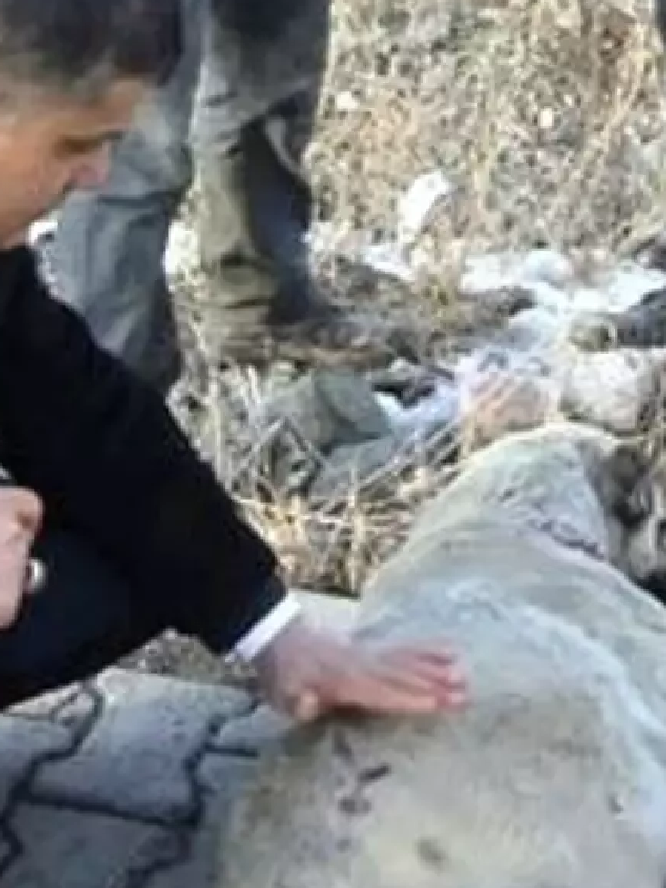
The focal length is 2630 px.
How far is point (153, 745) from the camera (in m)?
4.08
